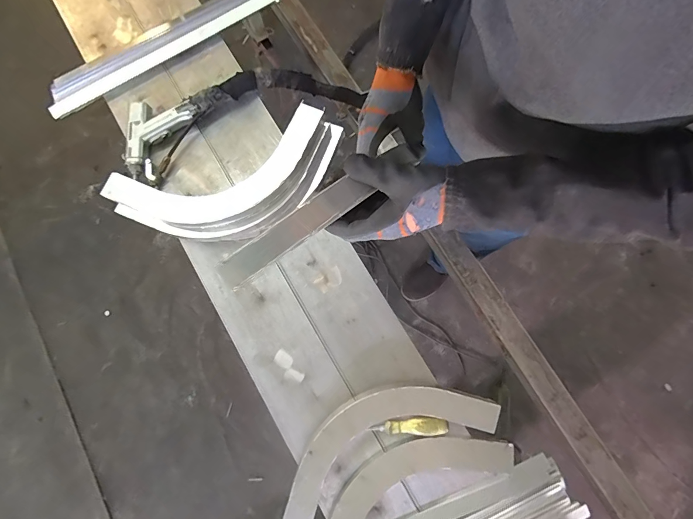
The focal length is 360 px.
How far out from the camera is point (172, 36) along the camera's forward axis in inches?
32.90

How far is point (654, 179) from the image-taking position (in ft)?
1.08

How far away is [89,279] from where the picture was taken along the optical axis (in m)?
1.38

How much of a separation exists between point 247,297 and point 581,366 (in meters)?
1.21

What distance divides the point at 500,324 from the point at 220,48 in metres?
0.89

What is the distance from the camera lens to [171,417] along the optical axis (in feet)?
4.24

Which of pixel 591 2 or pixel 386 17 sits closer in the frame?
pixel 591 2

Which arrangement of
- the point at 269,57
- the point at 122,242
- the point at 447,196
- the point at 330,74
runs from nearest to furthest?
the point at 447,196 < the point at 330,74 < the point at 269,57 < the point at 122,242

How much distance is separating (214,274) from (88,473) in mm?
1081

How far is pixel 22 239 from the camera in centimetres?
137.2

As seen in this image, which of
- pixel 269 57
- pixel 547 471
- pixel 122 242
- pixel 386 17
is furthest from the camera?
pixel 122 242

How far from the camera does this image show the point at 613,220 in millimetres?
347

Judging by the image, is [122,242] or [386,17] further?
[122,242]

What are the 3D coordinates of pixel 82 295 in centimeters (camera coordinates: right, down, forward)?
(-99.0, 13.5, 136.1)

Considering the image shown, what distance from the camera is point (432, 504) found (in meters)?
0.65

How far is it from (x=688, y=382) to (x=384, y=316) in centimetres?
127.5

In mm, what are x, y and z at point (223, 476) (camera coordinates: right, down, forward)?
(-420, 744, 1244)

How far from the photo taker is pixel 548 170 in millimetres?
351

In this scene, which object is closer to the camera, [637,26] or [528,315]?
[637,26]

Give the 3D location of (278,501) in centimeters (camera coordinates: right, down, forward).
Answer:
(-22.8, 82.0, 122.8)

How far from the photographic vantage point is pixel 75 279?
1.37 metres

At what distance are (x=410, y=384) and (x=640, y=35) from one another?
580 mm

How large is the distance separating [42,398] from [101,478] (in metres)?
0.36
